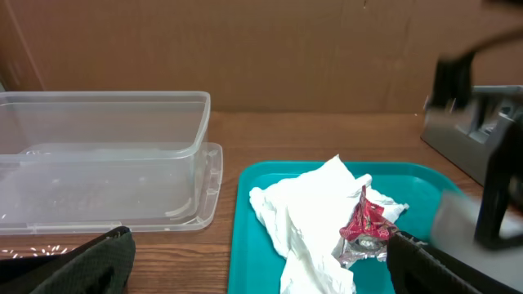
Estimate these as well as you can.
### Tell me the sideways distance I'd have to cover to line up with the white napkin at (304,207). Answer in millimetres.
Around 49 mm right.

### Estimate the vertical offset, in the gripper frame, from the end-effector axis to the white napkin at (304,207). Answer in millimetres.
Shift 128 mm down.

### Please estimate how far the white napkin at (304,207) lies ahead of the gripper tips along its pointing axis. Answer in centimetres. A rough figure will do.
About 18 cm.

